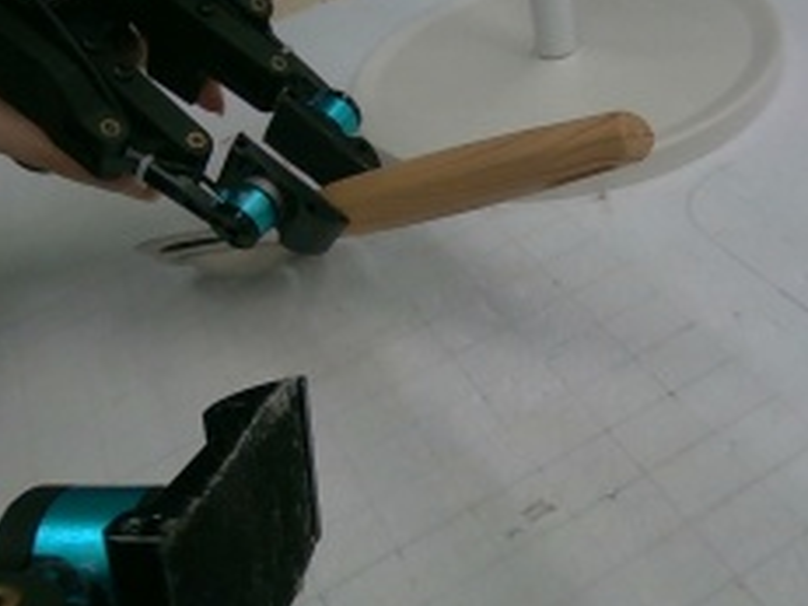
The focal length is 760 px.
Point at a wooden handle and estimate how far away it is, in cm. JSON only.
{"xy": [498, 169], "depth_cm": 21.0}
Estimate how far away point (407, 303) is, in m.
0.284
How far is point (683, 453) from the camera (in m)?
0.219
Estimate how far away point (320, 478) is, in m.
0.237
